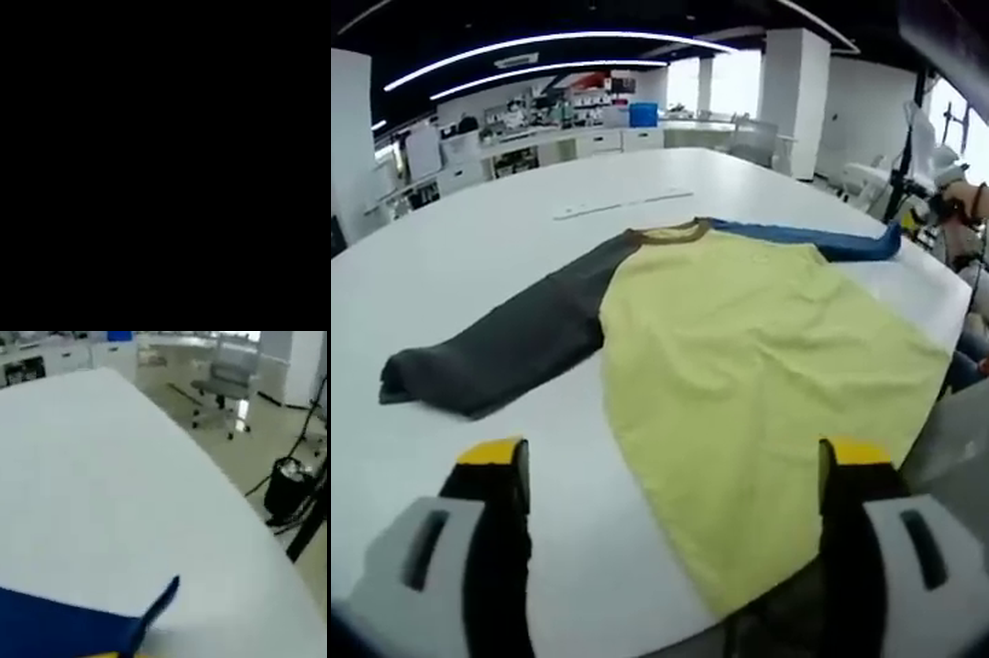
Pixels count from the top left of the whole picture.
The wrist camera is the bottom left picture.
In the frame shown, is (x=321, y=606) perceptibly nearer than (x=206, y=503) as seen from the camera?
No

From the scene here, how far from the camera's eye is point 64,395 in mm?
614

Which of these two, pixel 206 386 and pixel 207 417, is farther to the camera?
pixel 207 417

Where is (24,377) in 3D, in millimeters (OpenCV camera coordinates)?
(-2422, -2312, 3900)

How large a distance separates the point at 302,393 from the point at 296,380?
0.283 m

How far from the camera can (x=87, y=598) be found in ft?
0.632

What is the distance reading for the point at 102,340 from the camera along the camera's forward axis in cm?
227.2

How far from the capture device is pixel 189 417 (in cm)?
246.6

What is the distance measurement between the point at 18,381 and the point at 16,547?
4.843 meters

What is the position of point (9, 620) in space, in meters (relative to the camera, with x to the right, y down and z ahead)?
(-0.123, 0.099, 0.159)

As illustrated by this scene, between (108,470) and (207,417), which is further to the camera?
(207,417)

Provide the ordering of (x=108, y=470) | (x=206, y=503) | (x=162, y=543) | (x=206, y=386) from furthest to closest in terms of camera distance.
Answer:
1. (x=206, y=386)
2. (x=108, y=470)
3. (x=206, y=503)
4. (x=162, y=543)

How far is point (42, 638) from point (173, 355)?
119.04 inches

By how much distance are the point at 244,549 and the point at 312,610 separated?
0.096 m

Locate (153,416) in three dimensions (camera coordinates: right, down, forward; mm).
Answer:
(-16, -157, 495)

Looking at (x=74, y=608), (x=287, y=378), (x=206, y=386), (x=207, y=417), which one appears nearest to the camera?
(x=74, y=608)

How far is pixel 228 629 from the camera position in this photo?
0.180 meters

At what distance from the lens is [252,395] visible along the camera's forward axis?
2.187 meters

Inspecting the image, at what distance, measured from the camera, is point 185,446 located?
40.1 cm

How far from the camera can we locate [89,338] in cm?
242.5

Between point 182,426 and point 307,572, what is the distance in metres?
1.618

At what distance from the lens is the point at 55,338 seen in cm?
432.2

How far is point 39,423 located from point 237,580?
0.467 metres
